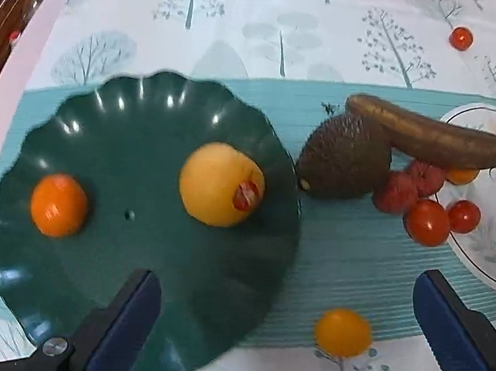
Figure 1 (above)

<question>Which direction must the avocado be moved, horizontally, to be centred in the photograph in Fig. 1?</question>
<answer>Left</answer>
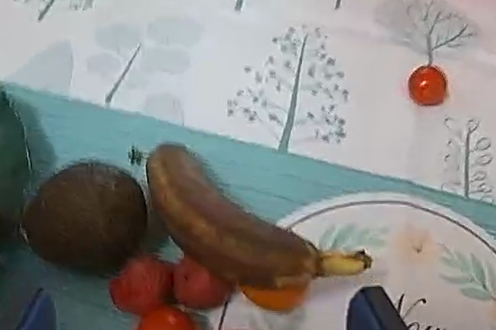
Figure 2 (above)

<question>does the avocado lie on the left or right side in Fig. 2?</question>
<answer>Left</answer>
